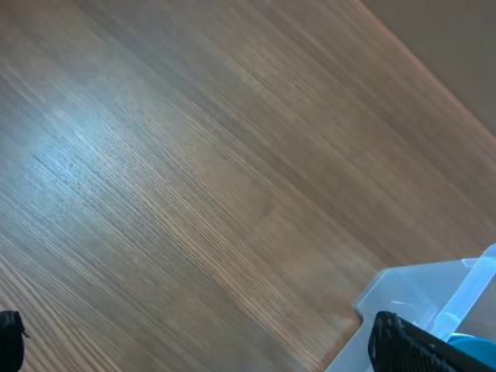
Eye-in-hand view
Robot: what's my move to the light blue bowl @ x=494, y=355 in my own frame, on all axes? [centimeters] 27.1 centimeters right, 19.9 centimeters down, 16.2 centimeters forward
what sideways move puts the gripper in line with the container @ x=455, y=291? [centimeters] 18.8 centimeters right
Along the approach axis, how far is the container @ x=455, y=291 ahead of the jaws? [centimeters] 13.6 centimeters
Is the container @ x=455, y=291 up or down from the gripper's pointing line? down
